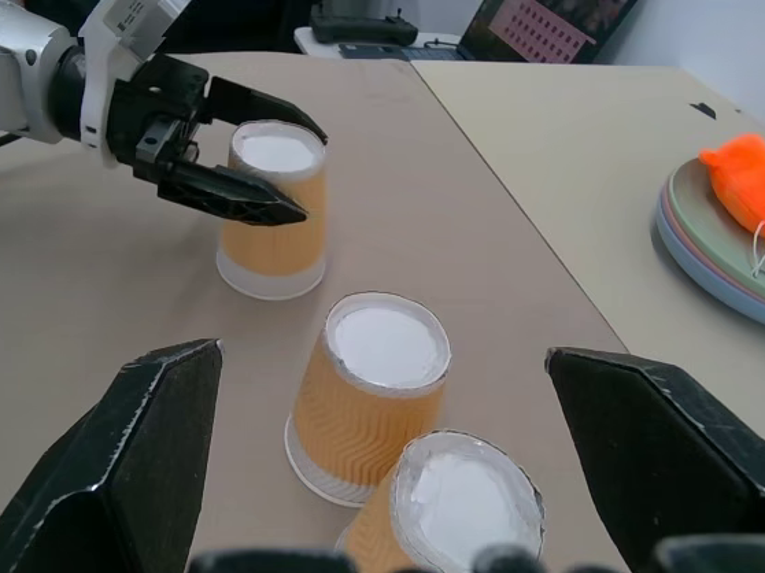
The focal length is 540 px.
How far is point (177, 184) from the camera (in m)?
0.28
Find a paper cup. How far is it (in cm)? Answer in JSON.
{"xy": [372, 389], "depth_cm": 21.7}
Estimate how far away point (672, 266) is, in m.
0.43
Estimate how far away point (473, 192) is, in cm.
46.7
